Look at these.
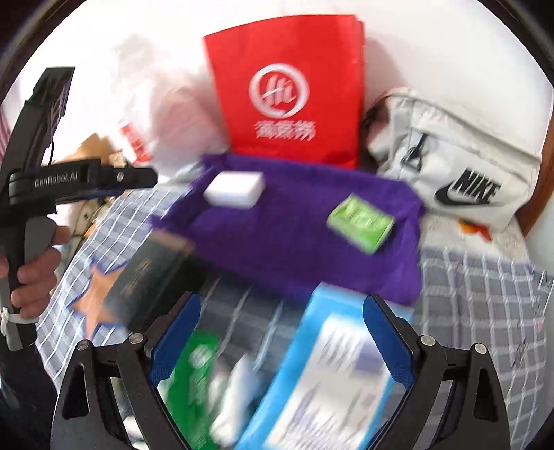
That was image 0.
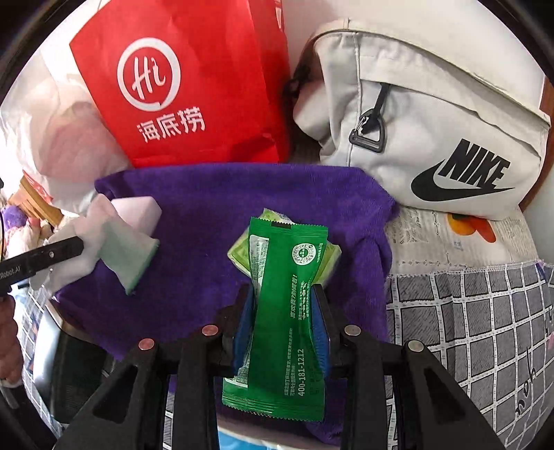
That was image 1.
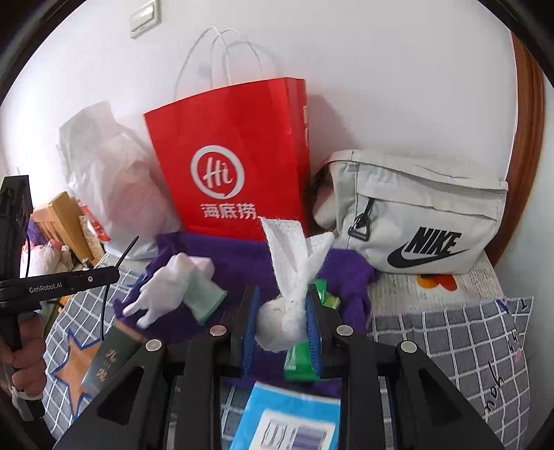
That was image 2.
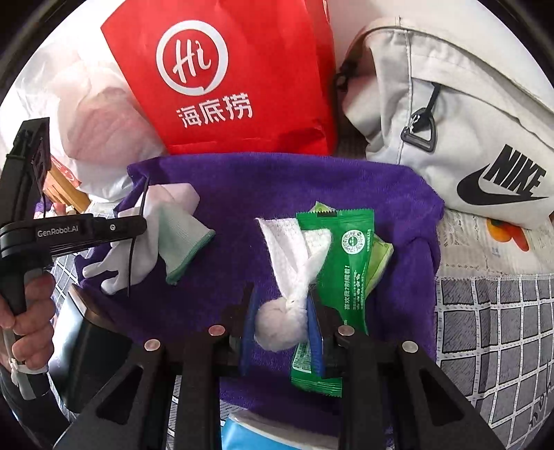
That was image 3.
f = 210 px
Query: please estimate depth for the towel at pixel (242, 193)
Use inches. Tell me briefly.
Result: Roughly 8.8 inches.
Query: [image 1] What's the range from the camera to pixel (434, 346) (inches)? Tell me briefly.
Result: Looks like 4.7 inches.
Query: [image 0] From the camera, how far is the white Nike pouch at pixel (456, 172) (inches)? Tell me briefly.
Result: Roughly 8.6 inches.
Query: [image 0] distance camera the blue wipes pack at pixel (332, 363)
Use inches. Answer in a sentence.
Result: The camera is 5.2 inches from the blue wipes pack at pixel (332, 363).
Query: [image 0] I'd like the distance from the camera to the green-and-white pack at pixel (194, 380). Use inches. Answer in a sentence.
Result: I'd estimate 5.6 inches.
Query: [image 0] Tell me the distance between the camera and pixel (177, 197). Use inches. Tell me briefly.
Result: Maybe 14.7 inches.
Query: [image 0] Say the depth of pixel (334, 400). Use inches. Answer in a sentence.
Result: Pixel (334, 400) sits about 4.5 inches away.
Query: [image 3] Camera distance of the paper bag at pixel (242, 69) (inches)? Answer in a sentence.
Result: The depth is 5.5 inches.
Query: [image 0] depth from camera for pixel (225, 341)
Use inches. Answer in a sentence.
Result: I'd estimate 8.0 inches.
